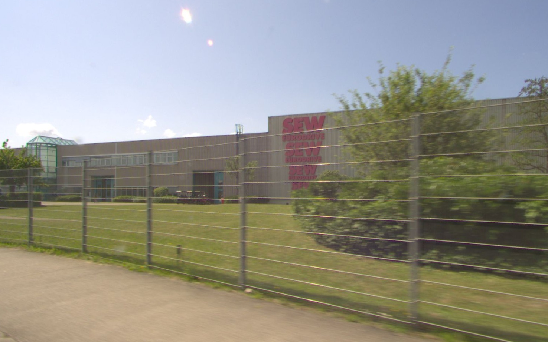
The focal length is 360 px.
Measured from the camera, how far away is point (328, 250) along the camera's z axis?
6991 mm

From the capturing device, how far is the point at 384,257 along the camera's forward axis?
5936 millimetres

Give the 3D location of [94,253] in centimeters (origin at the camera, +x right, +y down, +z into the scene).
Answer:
(-385, 174, 812)

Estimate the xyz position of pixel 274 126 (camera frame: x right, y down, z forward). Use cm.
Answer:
(25, -615, 5324)

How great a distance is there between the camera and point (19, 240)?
10.6 metres

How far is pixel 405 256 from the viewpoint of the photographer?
577 cm

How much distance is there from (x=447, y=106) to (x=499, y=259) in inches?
229

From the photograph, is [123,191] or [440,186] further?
[123,191]

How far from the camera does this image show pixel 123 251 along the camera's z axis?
8273mm

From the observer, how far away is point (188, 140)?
60.0 m

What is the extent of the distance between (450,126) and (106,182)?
9757 millimetres

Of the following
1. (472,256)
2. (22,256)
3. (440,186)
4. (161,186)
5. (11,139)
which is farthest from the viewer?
(11,139)

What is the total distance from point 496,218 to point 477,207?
2.43 ft

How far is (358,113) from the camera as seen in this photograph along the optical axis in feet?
35.9

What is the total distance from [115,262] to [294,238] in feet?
12.2

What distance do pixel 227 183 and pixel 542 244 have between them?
5280 cm

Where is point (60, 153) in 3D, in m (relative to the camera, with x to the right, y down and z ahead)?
(-40.37, -2.95, 73.21)

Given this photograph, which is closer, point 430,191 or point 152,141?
point 430,191

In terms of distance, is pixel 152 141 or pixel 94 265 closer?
pixel 94 265

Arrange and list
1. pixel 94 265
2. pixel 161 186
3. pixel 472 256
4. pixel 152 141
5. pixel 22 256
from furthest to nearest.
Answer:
pixel 152 141, pixel 22 256, pixel 94 265, pixel 161 186, pixel 472 256

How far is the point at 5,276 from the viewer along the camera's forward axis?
6.61 metres

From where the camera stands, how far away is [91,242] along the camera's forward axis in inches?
390

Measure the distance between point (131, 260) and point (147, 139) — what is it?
59.9 metres
